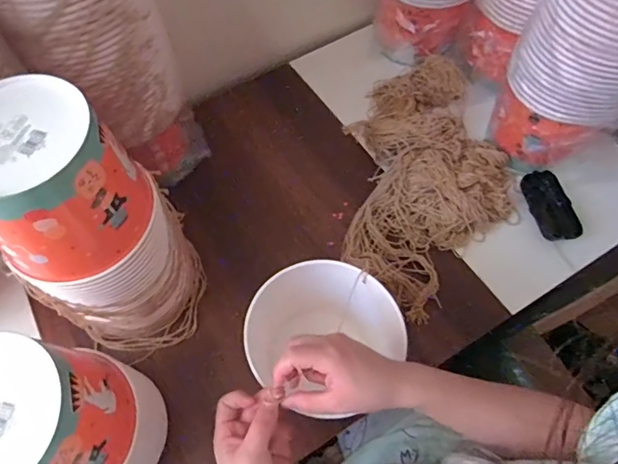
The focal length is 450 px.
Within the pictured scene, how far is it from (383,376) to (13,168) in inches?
14.06

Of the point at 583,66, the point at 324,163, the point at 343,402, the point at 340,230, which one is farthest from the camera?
the point at 324,163

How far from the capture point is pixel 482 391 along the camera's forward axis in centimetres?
42.2

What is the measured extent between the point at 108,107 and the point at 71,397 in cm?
30.8

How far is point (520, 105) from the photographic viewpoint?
631 mm

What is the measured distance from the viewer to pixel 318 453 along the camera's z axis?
720 mm

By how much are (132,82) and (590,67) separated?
0.531 meters

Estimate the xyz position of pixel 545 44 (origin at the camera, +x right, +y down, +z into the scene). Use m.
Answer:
(0.281, -0.225, 0.559)

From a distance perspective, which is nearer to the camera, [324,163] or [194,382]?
[194,382]

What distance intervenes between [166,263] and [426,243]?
0.367 meters

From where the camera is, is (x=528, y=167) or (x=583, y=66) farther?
(x=528, y=167)

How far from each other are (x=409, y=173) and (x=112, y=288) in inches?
16.86

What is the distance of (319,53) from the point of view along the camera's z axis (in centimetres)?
122.8

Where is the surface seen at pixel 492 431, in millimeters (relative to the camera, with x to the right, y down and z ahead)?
(158, 175, 404)

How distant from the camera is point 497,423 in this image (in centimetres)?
40.6

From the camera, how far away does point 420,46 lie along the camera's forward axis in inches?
30.76

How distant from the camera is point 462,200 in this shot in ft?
2.096

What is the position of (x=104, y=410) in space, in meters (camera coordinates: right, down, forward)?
(-0.186, 0.161, 0.391)

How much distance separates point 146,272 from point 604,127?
0.599 m

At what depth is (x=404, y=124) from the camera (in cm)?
68.7

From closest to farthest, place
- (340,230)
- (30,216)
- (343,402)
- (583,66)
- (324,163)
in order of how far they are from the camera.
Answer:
(30,216)
(343,402)
(583,66)
(340,230)
(324,163)

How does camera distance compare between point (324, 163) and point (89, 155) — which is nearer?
point (89, 155)

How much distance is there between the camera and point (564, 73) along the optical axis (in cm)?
56.9
